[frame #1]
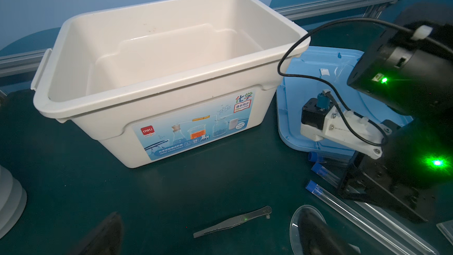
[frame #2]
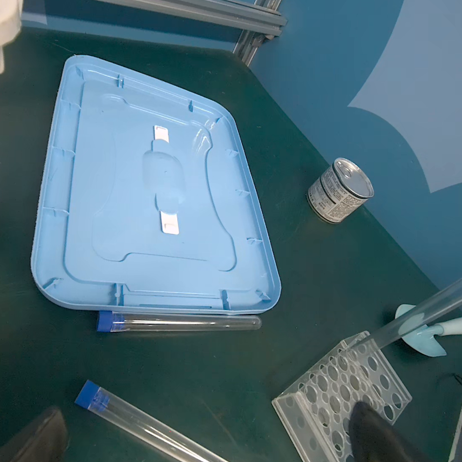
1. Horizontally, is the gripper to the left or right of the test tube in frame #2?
Right
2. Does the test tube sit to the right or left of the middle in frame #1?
Right
